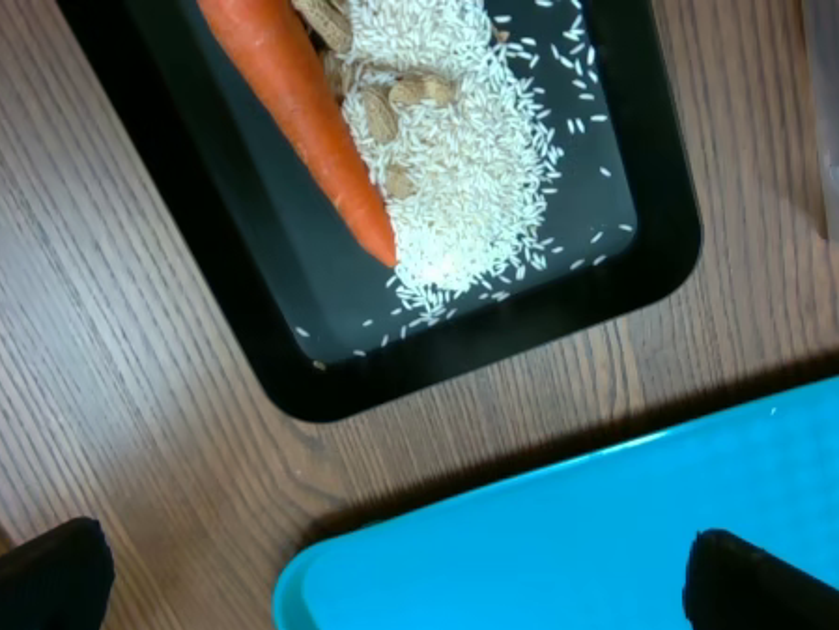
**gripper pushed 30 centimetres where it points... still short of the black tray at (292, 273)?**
No.

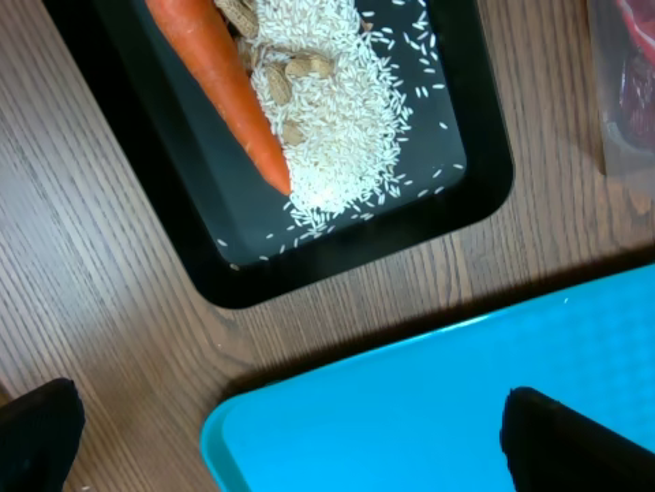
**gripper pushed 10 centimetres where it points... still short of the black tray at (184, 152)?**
Yes.

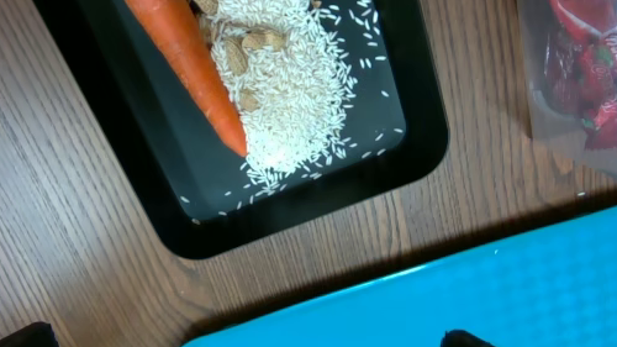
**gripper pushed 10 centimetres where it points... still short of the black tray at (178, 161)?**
Yes.

